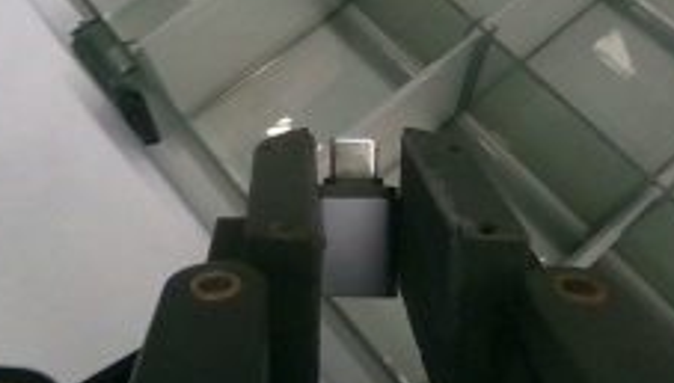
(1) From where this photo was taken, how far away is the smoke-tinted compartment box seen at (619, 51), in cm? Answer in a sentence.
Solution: The smoke-tinted compartment box seen at (619, 51) sits about 18.4 centimetres away.
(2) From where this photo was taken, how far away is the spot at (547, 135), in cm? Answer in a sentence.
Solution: The spot at (547, 135) sits about 15.0 centimetres away.
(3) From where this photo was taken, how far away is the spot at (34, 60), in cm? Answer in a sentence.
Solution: The spot at (34, 60) sits about 19.4 centimetres away.
